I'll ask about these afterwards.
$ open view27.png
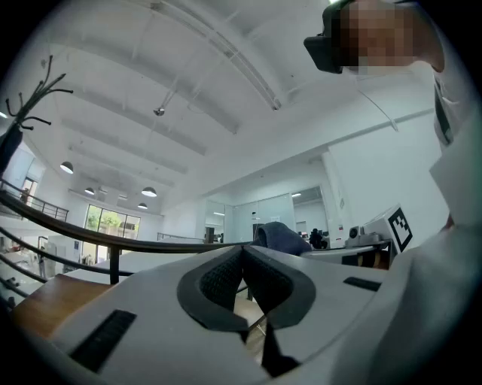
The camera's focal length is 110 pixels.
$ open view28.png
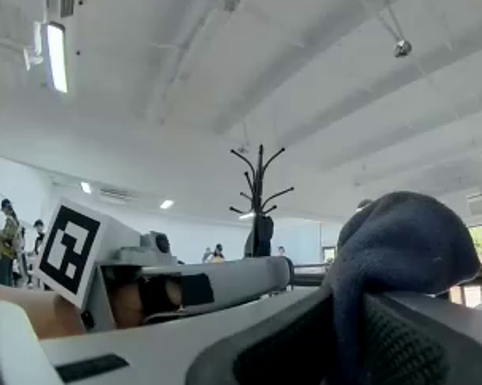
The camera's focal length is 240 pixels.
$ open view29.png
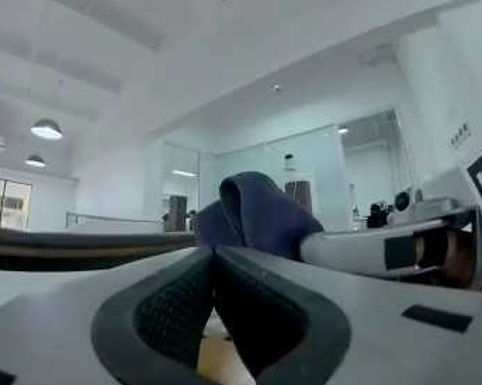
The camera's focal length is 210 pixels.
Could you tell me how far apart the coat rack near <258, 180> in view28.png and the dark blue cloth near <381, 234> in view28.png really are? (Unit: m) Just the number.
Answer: 1.58
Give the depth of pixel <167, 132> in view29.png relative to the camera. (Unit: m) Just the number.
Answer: 3.48
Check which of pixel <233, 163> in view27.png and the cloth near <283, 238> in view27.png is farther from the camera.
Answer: pixel <233, 163> in view27.png
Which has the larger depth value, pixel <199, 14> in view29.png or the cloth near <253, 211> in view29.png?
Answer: pixel <199, 14> in view29.png
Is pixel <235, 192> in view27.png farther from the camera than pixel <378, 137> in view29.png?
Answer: yes
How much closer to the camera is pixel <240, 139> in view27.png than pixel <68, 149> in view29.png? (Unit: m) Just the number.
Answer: 2.40
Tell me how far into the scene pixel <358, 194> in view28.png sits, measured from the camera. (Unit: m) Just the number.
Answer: 6.78
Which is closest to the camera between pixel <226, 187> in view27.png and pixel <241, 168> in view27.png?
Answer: pixel <241, 168> in view27.png
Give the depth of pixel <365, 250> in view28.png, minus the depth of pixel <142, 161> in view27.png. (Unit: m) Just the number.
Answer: -3.94
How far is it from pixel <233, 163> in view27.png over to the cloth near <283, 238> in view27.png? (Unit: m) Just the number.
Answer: 3.08
